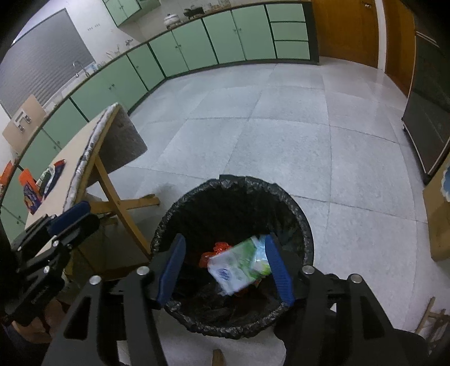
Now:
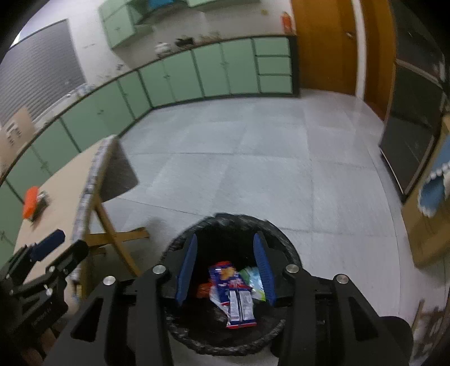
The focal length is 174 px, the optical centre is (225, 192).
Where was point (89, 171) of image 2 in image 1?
[88, 139]
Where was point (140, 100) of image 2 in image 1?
[152, 72]
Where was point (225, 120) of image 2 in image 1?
[240, 86]
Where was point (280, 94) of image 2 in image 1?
[298, 60]
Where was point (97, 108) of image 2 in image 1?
[108, 83]
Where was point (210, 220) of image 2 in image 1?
[212, 182]
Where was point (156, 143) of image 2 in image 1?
[169, 111]
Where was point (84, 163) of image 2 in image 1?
[87, 133]
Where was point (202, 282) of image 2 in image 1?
[207, 250]
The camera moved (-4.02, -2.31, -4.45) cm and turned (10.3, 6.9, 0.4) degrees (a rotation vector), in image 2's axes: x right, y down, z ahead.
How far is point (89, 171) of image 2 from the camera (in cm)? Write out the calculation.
In image 1: (88, 139)
Lens distortion: too large to triangulate
Estimated depth ≈ 35.3 cm
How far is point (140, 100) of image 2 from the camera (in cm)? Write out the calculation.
In image 1: (152, 72)
Lens distortion: too large to triangulate
Estimated depth ≈ 208.3 cm
